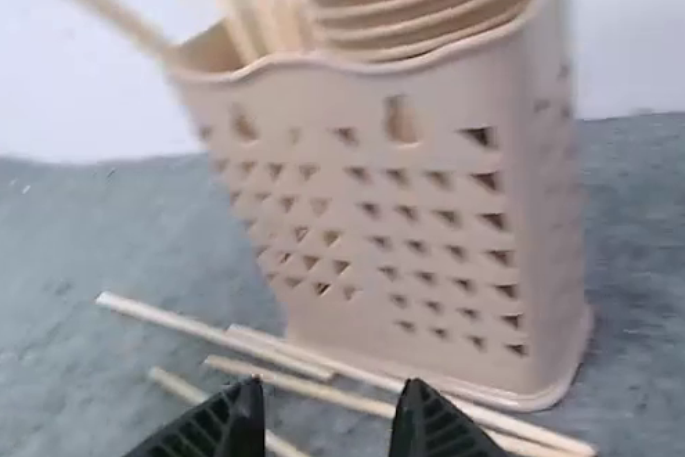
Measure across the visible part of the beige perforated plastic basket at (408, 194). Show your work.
Physical size ≈ 13.5 cm
Edge pixels: (254, 243), (578, 175)
Apparent size = √((578 - 254)² + (243 - 175)²) = 331 px
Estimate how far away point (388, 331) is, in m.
0.28
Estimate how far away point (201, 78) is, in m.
0.23
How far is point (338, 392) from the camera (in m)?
0.28
